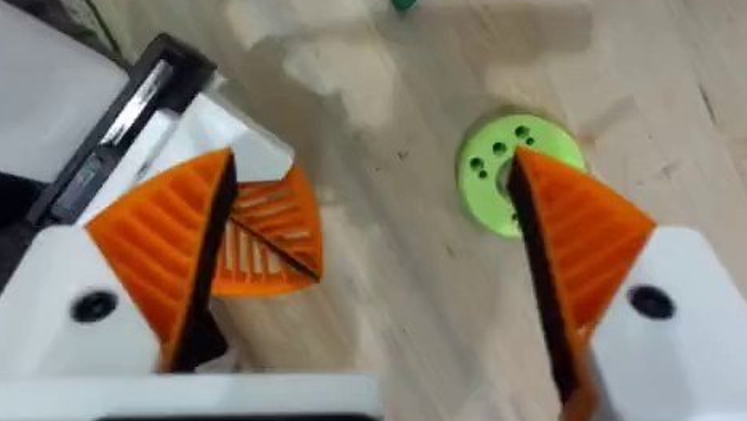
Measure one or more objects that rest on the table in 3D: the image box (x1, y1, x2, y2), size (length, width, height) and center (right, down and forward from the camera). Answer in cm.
- lime green disc: [457, 114, 585, 239], [8.7, 7.4, 2.0], [9.8, -3.3, 42.8] cm

